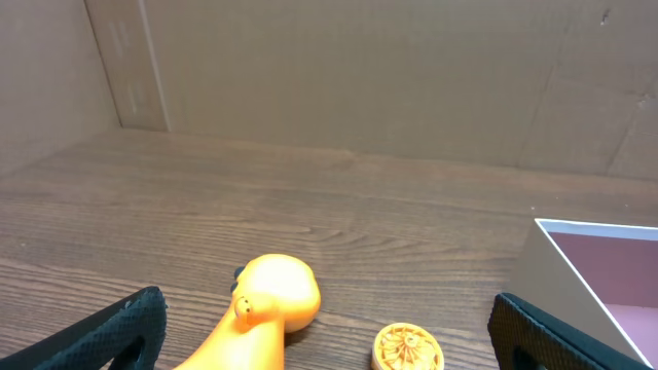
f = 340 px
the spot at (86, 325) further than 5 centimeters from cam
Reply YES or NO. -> YES
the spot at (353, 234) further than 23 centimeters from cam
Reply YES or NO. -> YES
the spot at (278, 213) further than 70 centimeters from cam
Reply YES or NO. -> NO
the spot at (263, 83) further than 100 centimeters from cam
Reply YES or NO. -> NO
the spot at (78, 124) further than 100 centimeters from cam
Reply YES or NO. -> NO
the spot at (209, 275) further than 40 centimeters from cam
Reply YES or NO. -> NO
